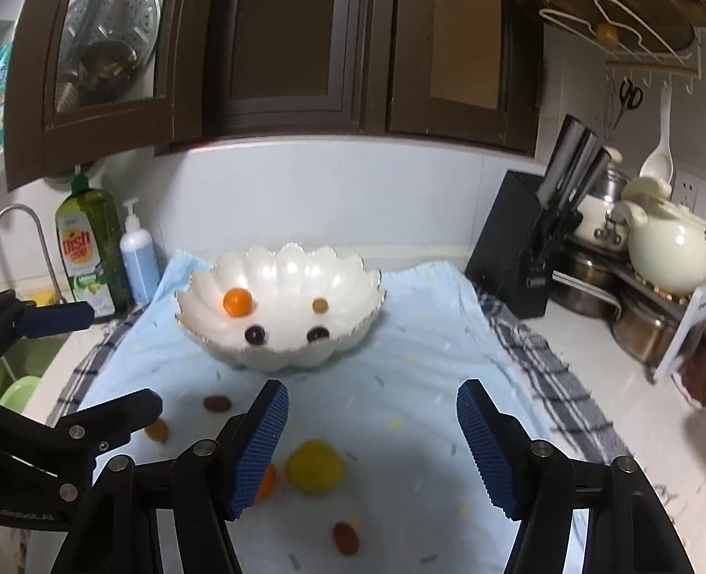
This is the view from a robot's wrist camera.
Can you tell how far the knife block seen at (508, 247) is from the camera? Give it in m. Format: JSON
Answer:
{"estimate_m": 0.461}
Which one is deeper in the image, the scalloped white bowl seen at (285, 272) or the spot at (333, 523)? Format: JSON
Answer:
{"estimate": "scalloped white bowl seen at (285, 272)"}
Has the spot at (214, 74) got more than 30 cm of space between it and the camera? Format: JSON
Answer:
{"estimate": true}
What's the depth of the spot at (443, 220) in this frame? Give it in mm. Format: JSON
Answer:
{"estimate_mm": 585}
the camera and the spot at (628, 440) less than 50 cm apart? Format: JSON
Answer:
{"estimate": true}
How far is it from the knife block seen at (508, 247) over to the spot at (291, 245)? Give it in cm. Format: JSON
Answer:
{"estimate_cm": 36.1}
